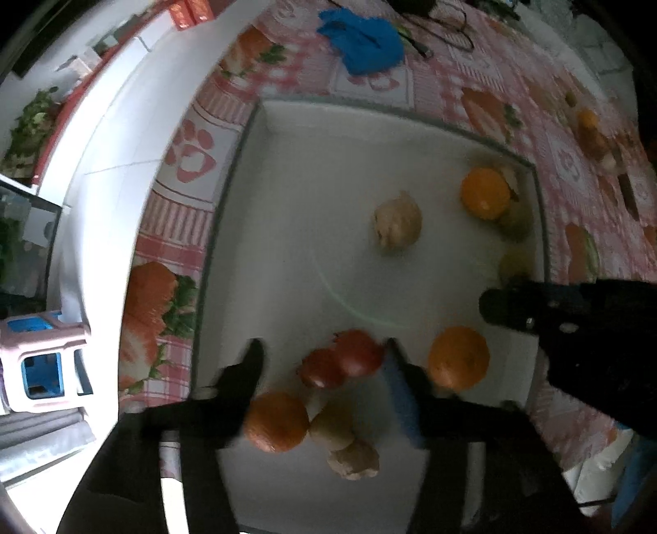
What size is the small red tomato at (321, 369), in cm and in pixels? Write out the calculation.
True span ≈ 2.1 cm
Endpoints: (301, 380), (337, 362)
Span in the image = √((337 - 301)² + (380 - 362)²) = 40 px
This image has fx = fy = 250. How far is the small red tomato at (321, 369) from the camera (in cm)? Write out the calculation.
Distance from the camera = focal length · true span / span in the image = 250 · 2.1 / 40 = 13.1 cm
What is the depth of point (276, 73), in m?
0.167
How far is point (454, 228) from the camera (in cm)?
15.0
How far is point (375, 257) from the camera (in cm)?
14.8
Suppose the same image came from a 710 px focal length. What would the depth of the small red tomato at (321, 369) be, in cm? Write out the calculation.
Distance from the camera = focal length · true span / span in the image = 710 · 2.1 / 40 = 37.3 cm
